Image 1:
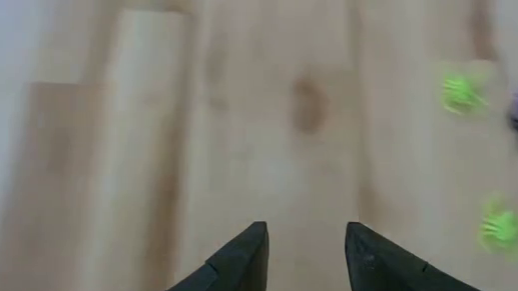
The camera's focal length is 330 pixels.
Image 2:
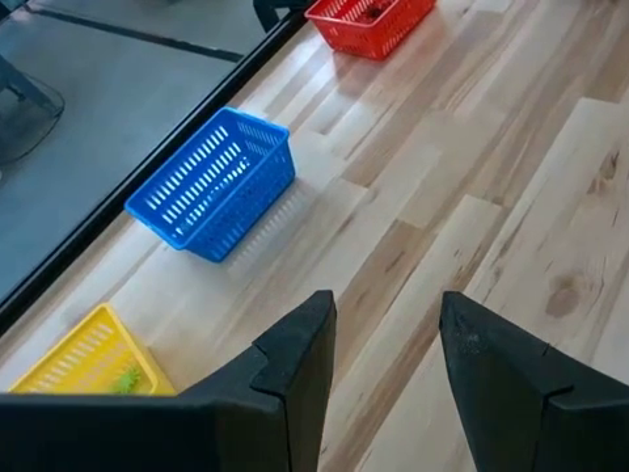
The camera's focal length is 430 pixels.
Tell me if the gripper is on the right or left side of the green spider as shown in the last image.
right
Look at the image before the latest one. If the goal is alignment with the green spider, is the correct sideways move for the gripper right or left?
right
